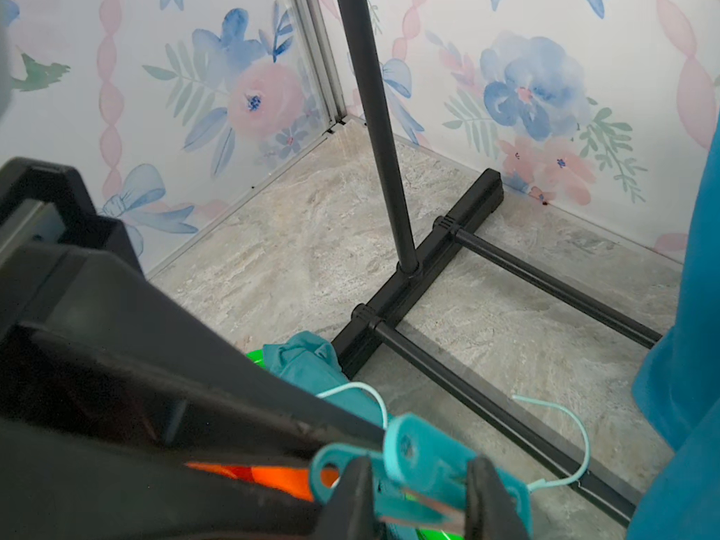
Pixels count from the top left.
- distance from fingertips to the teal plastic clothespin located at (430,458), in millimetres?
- The fingertips are 4mm from the teal plastic clothespin located at (430,458).
